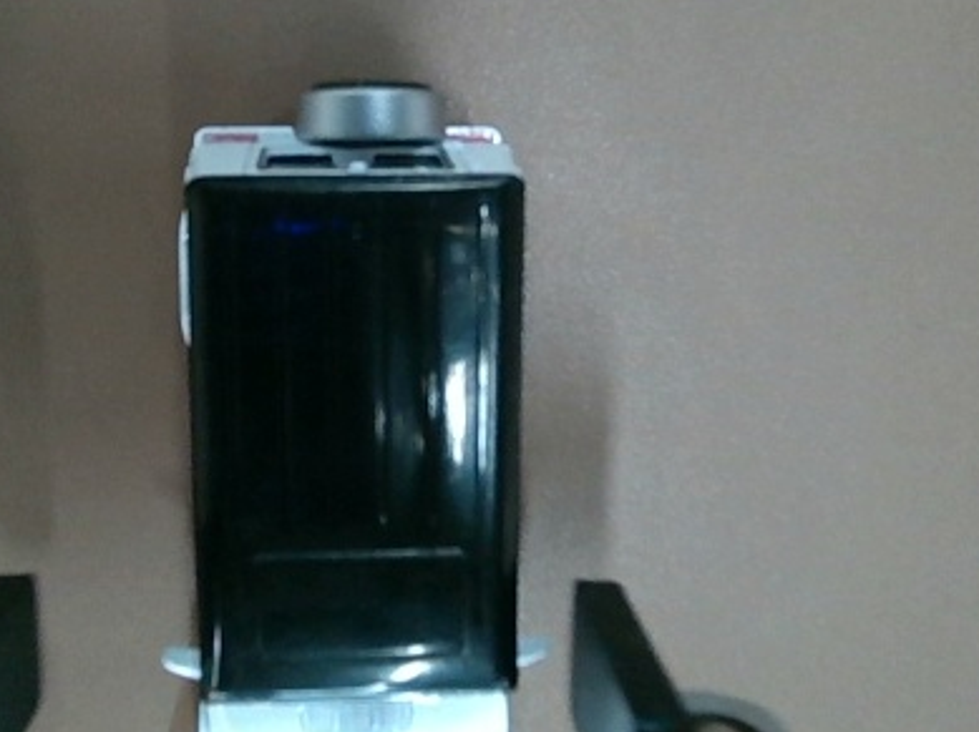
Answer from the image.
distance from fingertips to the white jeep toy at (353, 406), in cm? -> 5.4 cm
